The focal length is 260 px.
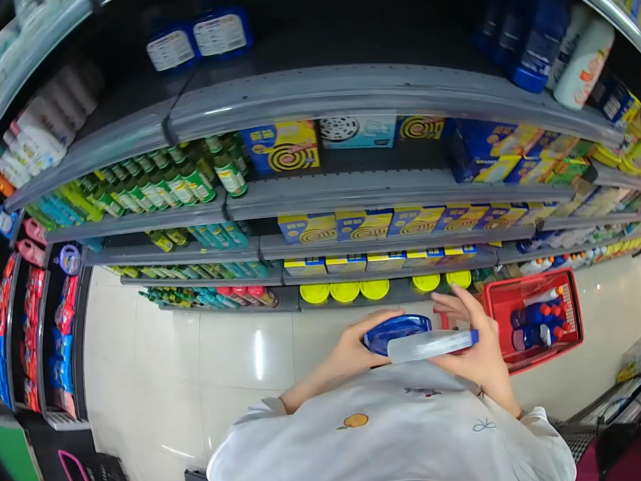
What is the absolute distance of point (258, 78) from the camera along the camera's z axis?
0.304m

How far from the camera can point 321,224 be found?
25.12 inches

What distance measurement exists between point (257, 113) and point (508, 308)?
1.088 metres

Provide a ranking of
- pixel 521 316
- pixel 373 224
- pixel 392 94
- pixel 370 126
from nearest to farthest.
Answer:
pixel 392 94, pixel 370 126, pixel 373 224, pixel 521 316

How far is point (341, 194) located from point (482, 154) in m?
0.290

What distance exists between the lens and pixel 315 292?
47.11 inches

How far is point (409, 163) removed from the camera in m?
0.521

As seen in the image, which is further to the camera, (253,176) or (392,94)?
(253,176)

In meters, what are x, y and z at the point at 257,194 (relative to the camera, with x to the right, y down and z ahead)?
(-0.128, -0.093, 0.517)

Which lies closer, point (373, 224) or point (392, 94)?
point (392, 94)

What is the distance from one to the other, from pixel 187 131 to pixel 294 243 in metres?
0.443

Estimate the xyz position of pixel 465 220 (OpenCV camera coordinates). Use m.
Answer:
(0.391, -0.053, 0.629)

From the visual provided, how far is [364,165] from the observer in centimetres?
52.7

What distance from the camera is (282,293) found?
1.287 m

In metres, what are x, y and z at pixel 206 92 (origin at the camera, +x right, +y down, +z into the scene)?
(-0.167, -0.212, 0.308)

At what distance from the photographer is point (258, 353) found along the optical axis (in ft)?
11.693

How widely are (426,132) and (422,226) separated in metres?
0.250

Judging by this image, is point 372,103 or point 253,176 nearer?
point 372,103

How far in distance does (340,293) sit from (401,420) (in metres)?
0.964

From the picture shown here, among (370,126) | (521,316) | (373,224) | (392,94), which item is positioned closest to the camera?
(392,94)

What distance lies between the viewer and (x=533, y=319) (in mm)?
723

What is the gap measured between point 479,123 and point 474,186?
0.190 m

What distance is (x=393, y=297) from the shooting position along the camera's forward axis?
1.297 meters
